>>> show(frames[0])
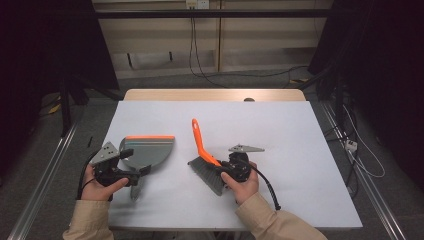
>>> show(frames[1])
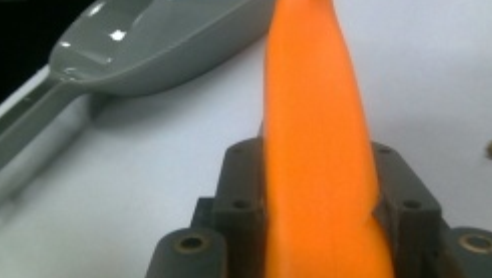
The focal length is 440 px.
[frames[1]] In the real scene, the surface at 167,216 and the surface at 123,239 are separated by 2.4cm, point to point.
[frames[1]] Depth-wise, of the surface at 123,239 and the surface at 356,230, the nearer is the surface at 356,230.
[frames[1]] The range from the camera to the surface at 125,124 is 26.4cm.
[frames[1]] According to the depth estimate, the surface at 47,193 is 25.8cm from the camera.
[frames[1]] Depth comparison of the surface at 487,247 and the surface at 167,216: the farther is the surface at 167,216.
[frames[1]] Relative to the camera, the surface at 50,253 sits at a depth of 21.9cm.
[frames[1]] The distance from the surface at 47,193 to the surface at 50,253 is 5.1cm.
